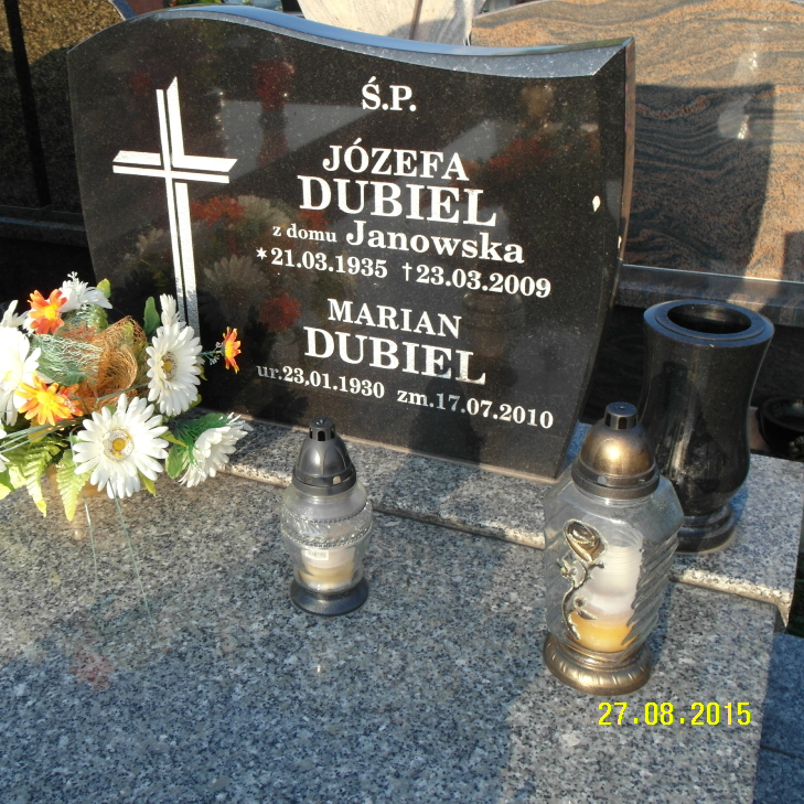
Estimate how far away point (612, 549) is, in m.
0.92
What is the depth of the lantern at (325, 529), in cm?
112.0
